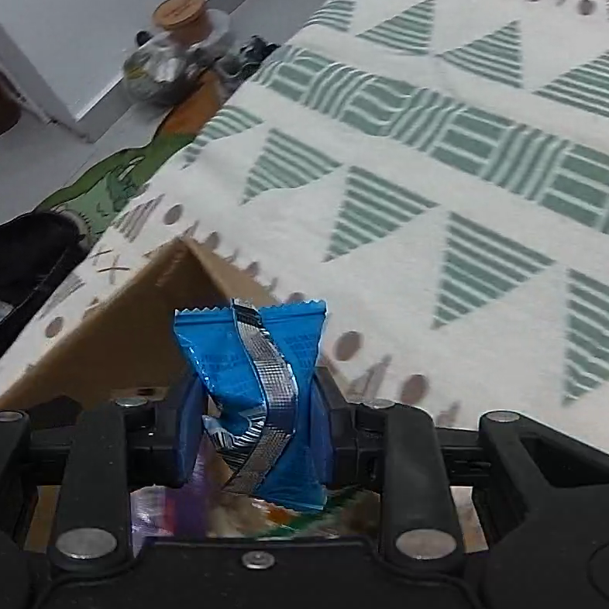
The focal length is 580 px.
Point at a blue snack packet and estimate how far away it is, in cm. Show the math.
Position in the image: (256, 358)
Endpoints: (249, 307), (249, 494)
Size in the image = 494 - 307 = 187 px
True size ~ 4.3 cm
Distance = focal length * true size / size in the image = 580 * 4.3 / 187 = 13.3 cm
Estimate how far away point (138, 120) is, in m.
1.37
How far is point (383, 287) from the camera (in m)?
0.33
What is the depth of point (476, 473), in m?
0.09
